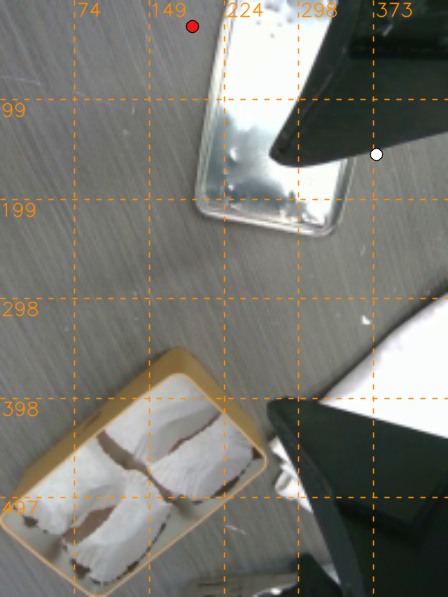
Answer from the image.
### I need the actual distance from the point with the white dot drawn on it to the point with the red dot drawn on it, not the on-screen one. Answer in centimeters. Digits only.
17.6

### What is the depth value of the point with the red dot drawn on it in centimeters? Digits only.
28.8

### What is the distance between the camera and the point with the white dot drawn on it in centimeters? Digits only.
32.7

